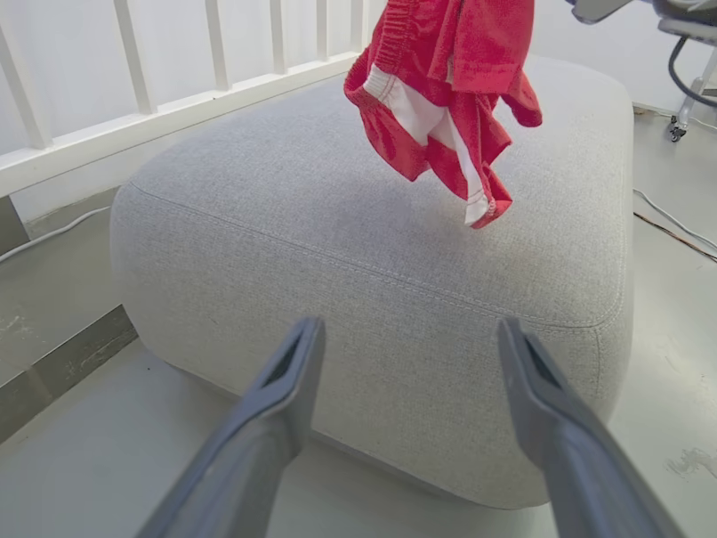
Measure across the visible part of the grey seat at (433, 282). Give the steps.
Real span ~ 52.6 cm
Edges: (116, 282), (633, 282)
Span in pixels = 633 - 116 = 517 px
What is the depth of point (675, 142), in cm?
187.9
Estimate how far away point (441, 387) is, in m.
0.36
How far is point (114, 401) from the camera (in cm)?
59.3
